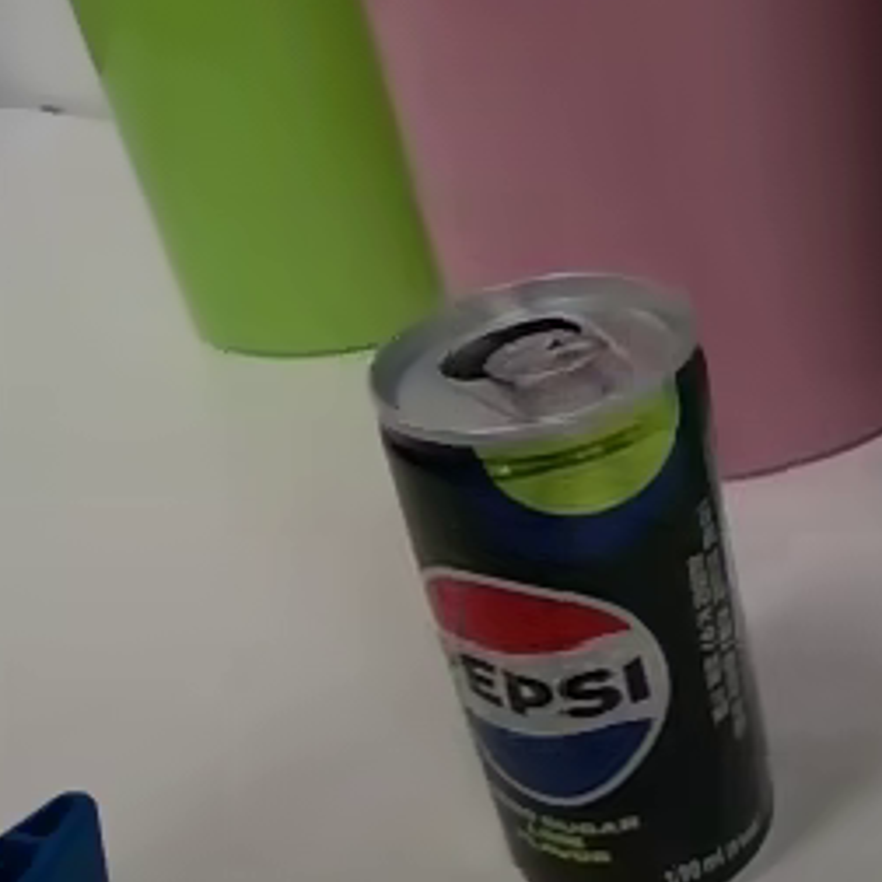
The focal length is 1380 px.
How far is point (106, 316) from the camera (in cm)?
54.7
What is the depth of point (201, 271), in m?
0.476
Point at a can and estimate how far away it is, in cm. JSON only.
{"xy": [558, 484], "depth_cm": 19.8}
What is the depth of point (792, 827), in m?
0.257
